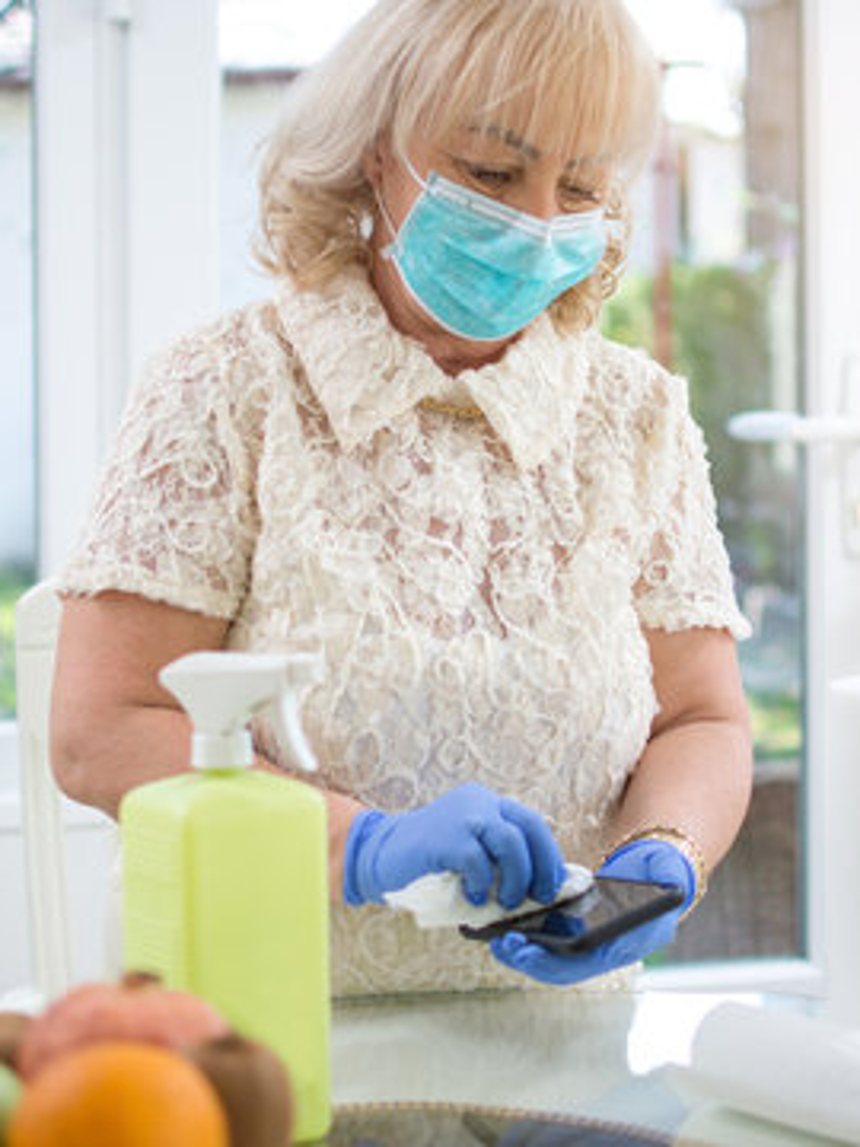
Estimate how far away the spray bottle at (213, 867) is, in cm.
77.8
